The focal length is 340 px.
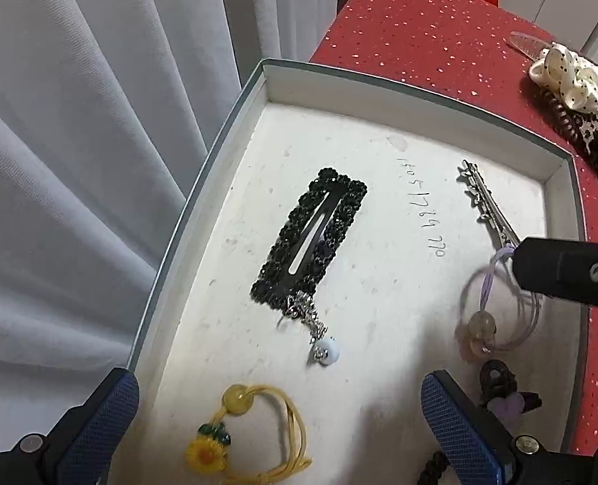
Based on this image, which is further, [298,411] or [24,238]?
[24,238]

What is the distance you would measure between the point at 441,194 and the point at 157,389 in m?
0.189

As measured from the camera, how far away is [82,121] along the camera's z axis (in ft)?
0.753

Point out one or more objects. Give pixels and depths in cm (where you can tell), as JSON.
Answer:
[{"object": "beaded pendant", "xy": [326, 350], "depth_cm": 15.2}, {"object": "grey-rimmed box", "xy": [187, 250], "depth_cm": 15.7}, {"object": "purple hair tie", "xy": [493, 308]}]

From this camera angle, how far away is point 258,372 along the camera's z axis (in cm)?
15.2

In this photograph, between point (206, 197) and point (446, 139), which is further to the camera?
point (446, 139)

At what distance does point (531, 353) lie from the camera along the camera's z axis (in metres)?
0.153

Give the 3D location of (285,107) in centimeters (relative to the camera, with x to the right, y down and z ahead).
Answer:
(-0.8, -9.0, 21.4)

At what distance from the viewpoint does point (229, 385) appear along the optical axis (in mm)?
150

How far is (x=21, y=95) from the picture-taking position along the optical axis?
0.170 metres

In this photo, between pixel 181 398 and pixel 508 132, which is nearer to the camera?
pixel 181 398

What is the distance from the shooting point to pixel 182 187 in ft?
1.426

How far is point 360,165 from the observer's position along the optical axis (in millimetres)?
195

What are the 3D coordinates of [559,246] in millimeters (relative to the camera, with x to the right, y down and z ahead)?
(85, -1, 87)

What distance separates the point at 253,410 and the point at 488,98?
0.280 m

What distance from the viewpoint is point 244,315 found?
0.535 feet

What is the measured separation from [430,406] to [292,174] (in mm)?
141

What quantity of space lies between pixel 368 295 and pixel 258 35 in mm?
523
